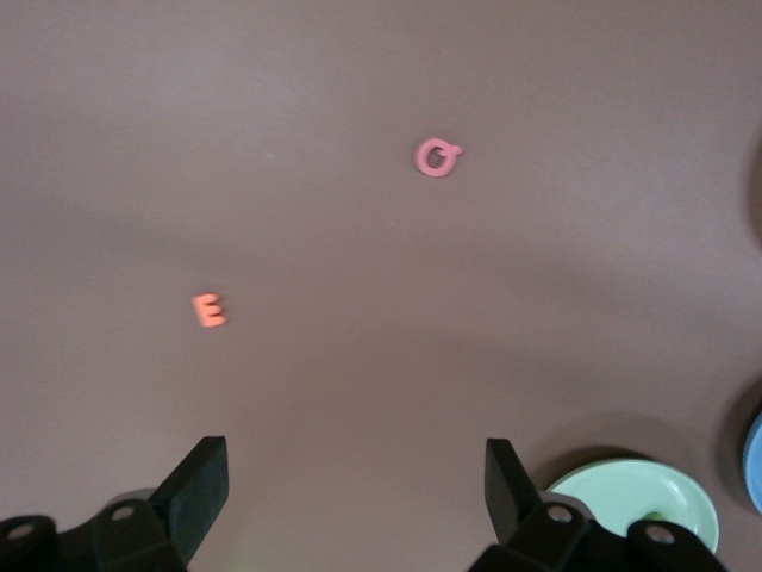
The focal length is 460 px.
Could you tell me how far to the left or right the green plate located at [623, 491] is from the fingers?
A. 26.6 centimetres to the right B. 26.6 centimetres to the left
A. 26.6 centimetres to the right
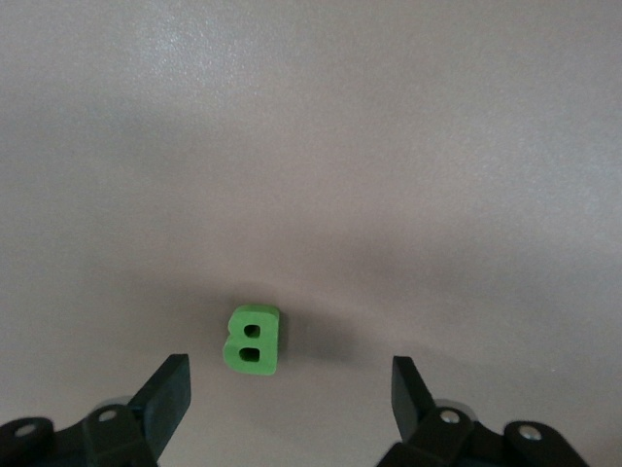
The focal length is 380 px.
Could you tell me how far to the left or right the small green letter is from the fingers?
1.8 centimetres to the left
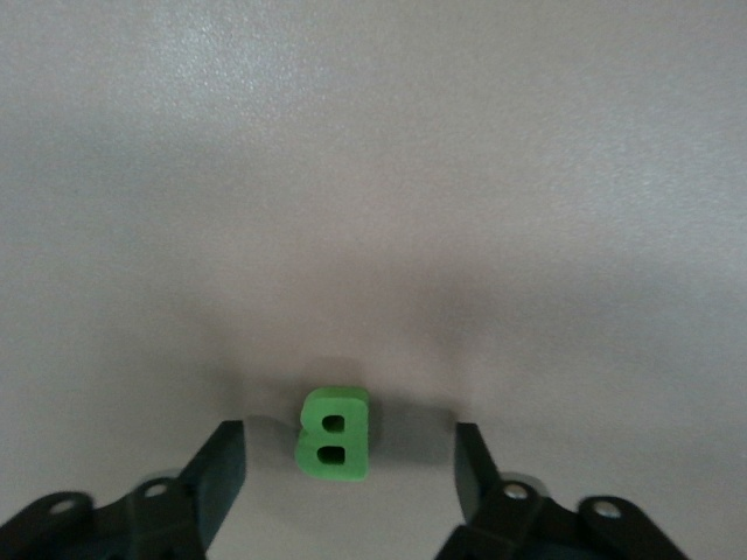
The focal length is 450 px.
Could you tell me how far to the left or right the small green foam letter is from the fingers?
0.4 centimetres to the left
